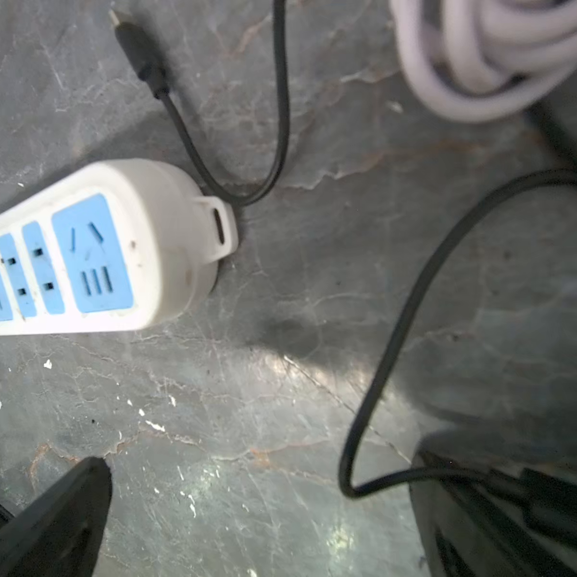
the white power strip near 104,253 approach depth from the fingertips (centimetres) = 3.4
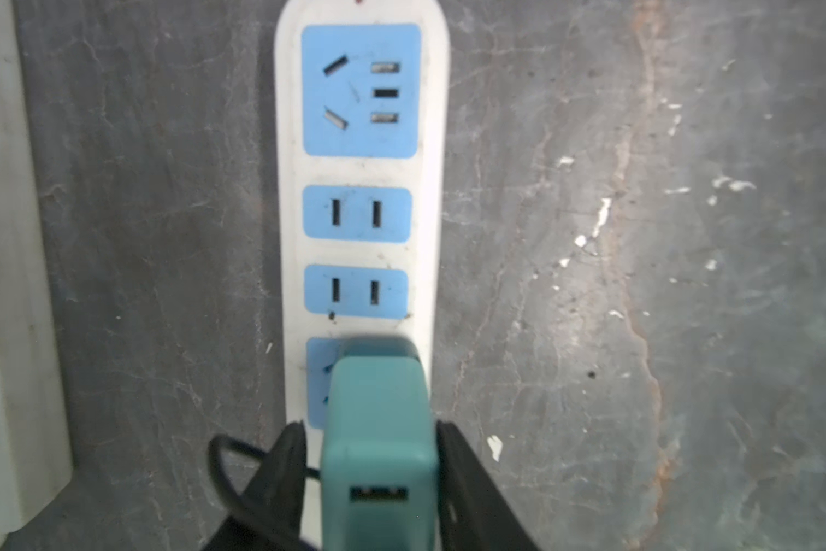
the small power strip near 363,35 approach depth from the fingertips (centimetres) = 5.1
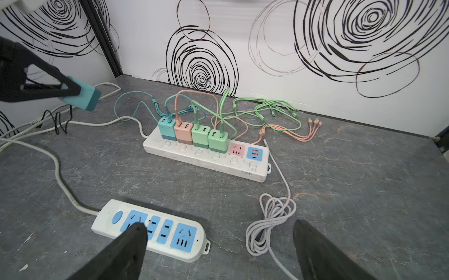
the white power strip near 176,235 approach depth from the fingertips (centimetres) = 9.8
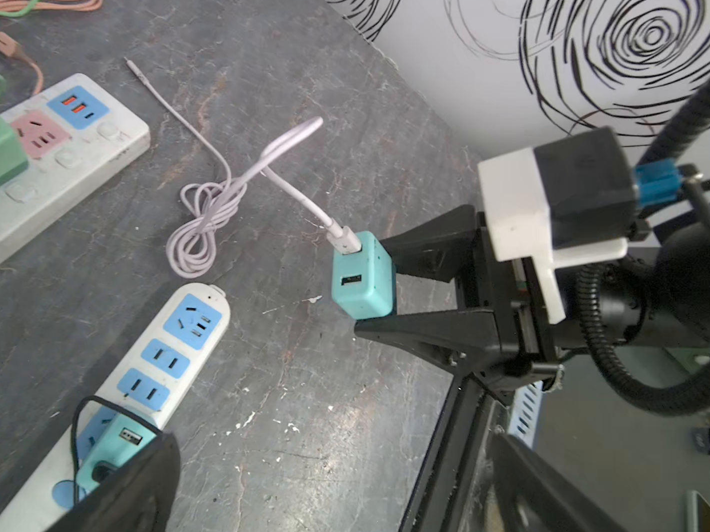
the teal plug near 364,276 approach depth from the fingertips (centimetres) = 9.8
